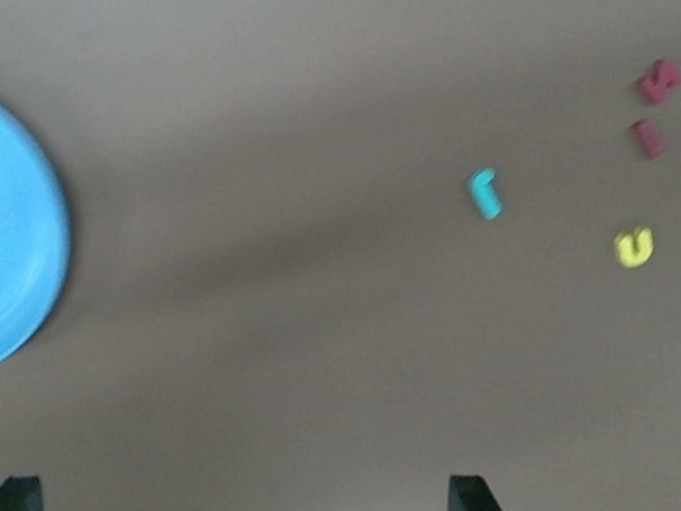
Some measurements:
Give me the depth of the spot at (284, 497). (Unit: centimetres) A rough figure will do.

About 51 centimetres from the camera.

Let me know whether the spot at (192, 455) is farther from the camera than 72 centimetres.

Nope.

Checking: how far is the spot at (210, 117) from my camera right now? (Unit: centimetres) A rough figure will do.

Close to 42 centimetres.

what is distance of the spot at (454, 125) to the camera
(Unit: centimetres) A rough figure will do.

About 46 centimetres from the camera.

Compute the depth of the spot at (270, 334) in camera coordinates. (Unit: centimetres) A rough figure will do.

I'd estimate 47 centimetres.

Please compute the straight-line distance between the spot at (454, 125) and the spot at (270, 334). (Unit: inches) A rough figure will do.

They're about 7 inches apart.

